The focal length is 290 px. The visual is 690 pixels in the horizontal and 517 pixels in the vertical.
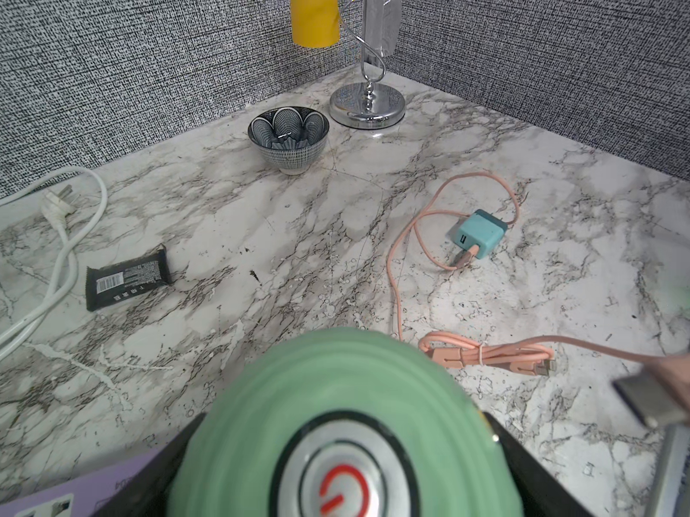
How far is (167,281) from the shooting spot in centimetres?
29.5

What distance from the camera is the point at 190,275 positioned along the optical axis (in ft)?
1.021

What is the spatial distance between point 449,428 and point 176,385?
251 millimetres

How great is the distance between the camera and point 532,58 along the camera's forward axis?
1.784 feet

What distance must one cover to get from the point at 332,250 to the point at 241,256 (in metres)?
0.105

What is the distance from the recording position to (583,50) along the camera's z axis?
492 millimetres

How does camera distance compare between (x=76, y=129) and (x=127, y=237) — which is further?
(x=76, y=129)

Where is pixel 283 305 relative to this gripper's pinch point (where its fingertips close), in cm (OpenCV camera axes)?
(-5.9, -0.7, 19.7)

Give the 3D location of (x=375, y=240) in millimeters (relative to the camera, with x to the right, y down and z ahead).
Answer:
(36, -20, 349)

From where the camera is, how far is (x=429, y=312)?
29.1 cm

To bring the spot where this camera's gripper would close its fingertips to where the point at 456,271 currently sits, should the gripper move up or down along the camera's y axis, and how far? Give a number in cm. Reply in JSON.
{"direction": "up", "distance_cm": 3.8}

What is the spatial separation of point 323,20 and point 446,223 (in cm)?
37.3

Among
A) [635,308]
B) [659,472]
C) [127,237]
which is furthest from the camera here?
[127,237]

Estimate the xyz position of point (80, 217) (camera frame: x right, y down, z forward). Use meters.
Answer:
(-0.341, -0.049, 0.362)

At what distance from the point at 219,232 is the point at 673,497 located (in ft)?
1.481

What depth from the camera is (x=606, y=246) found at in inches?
13.86

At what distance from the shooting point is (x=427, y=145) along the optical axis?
0.480 metres

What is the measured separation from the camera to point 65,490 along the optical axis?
172 mm

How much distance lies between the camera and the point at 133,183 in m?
0.407

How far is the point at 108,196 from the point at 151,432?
0.322 meters

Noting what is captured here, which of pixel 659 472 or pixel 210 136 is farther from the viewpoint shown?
pixel 210 136

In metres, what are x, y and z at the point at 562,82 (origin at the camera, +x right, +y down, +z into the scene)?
(0.385, -0.292, 0.531)

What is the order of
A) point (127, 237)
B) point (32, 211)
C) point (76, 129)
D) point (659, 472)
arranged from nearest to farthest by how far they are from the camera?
point (659, 472) < point (127, 237) < point (32, 211) < point (76, 129)

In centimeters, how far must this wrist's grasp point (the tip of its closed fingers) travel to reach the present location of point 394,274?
23.4

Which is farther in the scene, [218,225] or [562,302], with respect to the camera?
[218,225]

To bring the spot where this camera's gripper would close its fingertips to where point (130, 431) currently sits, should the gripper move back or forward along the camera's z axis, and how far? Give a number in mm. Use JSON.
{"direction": "forward", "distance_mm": 124}

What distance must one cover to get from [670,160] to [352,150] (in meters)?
0.507
